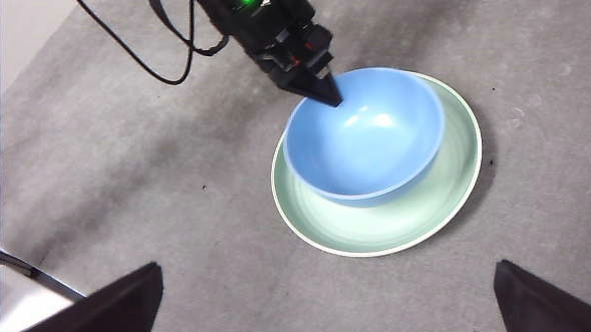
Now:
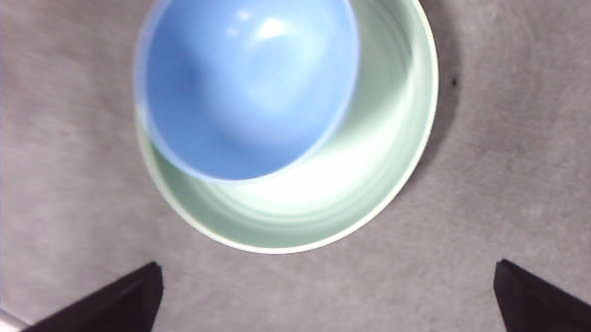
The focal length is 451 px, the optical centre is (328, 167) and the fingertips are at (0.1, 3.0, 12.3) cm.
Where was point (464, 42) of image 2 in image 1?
[497, 139]
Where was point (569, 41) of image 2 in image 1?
[568, 141]
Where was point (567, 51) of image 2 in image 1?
[567, 147]
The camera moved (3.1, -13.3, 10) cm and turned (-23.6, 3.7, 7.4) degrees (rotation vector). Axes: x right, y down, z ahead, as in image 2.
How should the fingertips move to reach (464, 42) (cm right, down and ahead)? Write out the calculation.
Same point in image 1: (497, 139)
Lens distortion: small
Without the rotation = (497, 139) rotated by (23.6, -3.7, -7.4) degrees = (465, -84)
Parallax in y = -84 − 42 = -126 px
Pixels from centre = -84 − 167 = -251 px
Depth = (focal length × move down − pixels from centre × move ahead) / parallax = (451 × (-13.3) − (-251) × 10) / (-126) = (-5998.3 − (-2510)) / (-126) = -3488.3 / (-126) = 27.7 cm
Right of the camera = (x − centre x) × depth / focal length = (464 − 328) × 27.7 / 451 = 8.4 cm
Down from the camera = (y − centre y) × depth / focal length = (42 − 167) × 27.7 / 451 = -7.7 cm
From the fingertips = (right, down, depth) − fingertips = (8.4, -7.7, 27.7) − (0.1, 3.0, 12.3) = (8.3, -10.7, 15.4) cm
Between the fingers? no
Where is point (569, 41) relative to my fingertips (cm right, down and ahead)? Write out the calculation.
Same point in image 1: (568, 141)
Lens distortion: small
Without the rotation = (568, 141) rotated by (23.6, -3.7, -7.4) degrees = (542, -91)
Parallax in y = -91 − 41 = -132 px
Pixels from centre = -91 − 167 = -258 px
Depth = (focal length × move down − pixels from centre × move ahead) / parallax = (451 × (-13.3) − (-258) × 10) / (-132) = (-5998.3 − (-2580)) / (-132) = -3418.3 / (-132) = 25.9 cm
Right of the camera = (x − centre x) × depth / focal length = (569 − 328) × 25.9 / 451 = 13.8 cm
Down from the camera = (y − centre y) × depth / focal length = (41 − 167) × 25.9 / 451 = -7.2 cm
From the fingertips = (right, down, depth) − fingertips = (13.8, -7.2, 25.9) − (0.1, 3.0, 12.3) = (13.7, -10.2, 13.6) cm
Between the fingers? no
